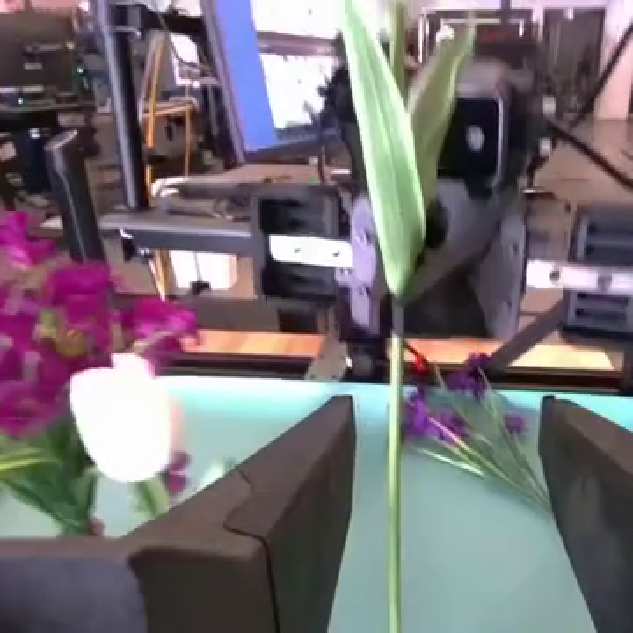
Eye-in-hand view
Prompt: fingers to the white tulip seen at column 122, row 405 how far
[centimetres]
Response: 14.4 centimetres.

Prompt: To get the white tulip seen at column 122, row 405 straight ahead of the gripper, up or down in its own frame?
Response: Down.

